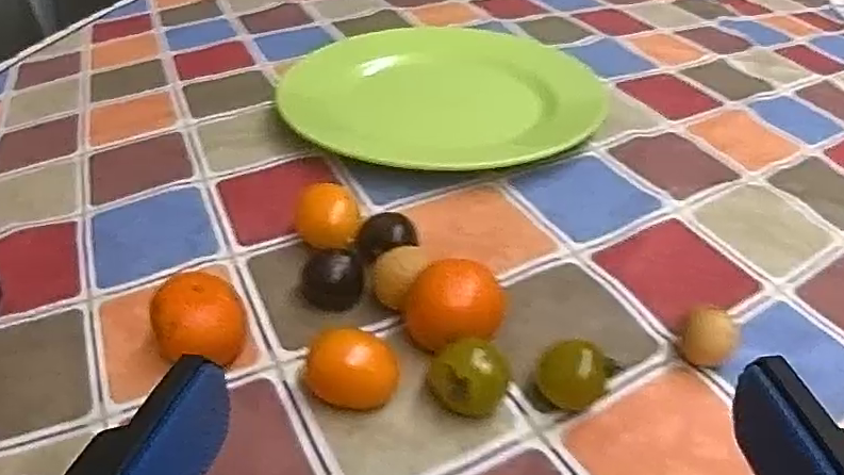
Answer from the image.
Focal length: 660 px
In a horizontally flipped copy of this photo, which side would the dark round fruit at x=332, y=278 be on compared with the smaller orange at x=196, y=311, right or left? left
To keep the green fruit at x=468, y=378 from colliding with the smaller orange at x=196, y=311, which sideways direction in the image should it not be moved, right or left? left
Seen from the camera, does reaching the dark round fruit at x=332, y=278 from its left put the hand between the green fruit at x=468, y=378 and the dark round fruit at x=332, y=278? no
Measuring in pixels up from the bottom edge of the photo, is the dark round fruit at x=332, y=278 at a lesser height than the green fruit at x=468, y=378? no
